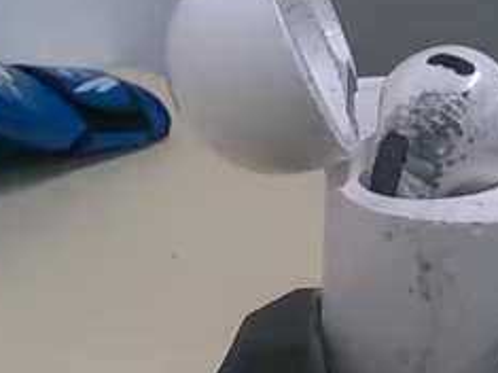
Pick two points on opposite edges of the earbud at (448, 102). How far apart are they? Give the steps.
True size ≈ 1.4 cm
Opposite edges: (448, 47), (448, 196)
Size in pixels = 196 - 47 = 149 px
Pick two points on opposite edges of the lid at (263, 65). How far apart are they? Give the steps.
True size ≈ 1.7 cm
Opposite edges: (178, 108), (339, 28)
Size in pixels = sqrt((339 - 178)^2 + (108 - 28)^2) = 180 px
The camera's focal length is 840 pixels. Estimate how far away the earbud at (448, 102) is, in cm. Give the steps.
Depth = focal length * true size / size in pixels = 840 * 1.4 / 149 = 7.9 cm
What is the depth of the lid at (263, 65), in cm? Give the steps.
Depth = focal length * true size / size in pixels = 840 * 1.7 / 180 = 7.9 cm
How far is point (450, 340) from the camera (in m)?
0.078
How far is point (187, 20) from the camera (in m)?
0.075
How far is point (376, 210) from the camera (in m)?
0.074
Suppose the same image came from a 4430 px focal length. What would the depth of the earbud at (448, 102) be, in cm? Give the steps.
Depth = focal length * true size / size in pixels = 4430 * 1.4 / 149 = 41.6 cm
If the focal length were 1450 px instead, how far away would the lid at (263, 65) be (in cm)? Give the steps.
Depth = focal length * true size / size in pixels = 1450 * 1.7 / 180 = 13.7 cm
